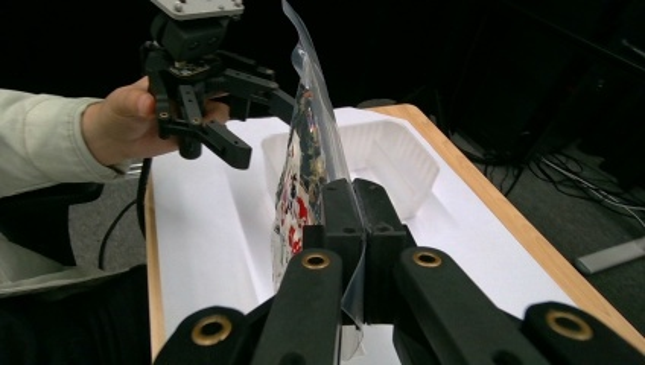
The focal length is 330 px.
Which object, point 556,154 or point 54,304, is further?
point 556,154

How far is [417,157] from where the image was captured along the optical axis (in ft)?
1.658

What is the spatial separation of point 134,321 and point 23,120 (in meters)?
0.271

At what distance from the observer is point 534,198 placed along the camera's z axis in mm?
1631

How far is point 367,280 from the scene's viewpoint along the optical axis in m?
0.078

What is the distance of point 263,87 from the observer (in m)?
0.295

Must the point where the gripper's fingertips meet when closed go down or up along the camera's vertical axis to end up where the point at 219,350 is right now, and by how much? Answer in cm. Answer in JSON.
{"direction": "down", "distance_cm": 1.8}

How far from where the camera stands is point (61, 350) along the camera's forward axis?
36.9 centimetres

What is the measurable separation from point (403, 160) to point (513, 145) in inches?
55.26

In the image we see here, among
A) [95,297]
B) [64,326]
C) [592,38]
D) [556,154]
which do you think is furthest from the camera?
[556,154]

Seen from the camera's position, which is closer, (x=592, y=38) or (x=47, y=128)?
(x=47, y=128)

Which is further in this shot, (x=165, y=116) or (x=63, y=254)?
(x=63, y=254)

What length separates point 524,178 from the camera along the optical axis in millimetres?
1734

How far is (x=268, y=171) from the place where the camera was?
46.7 centimetres

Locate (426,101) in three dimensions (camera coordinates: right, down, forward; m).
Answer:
(0.517, -0.401, 1.631)

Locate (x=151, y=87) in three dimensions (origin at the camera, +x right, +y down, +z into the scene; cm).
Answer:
(-13.9, -7.7, 26.8)

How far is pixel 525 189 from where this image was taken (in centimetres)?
167.1

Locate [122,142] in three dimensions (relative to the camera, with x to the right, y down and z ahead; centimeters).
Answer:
(-19.6, -3.9, 32.3)

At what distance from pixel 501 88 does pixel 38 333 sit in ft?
5.973

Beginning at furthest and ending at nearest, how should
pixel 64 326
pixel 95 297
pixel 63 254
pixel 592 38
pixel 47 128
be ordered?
pixel 592 38, pixel 63 254, pixel 95 297, pixel 64 326, pixel 47 128

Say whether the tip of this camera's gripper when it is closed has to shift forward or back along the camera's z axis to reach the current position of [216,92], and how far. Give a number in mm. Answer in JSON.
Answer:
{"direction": "forward", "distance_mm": 186}

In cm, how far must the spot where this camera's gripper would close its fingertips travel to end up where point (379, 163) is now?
45.6

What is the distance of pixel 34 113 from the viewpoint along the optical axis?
0.325 meters

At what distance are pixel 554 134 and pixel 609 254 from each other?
1.950 feet

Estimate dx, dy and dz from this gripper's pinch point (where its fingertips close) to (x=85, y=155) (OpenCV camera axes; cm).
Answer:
(-24.8, -3.3, 22.0)

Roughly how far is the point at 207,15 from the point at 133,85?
0.306ft

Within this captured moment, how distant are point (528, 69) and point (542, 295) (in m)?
1.365
